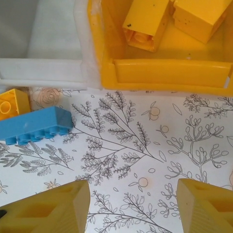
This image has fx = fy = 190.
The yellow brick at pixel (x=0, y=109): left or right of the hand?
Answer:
Hmm, left.
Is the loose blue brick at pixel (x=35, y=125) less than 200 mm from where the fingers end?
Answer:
Yes.
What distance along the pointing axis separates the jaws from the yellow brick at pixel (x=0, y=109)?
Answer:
Approx. 4.5 in.
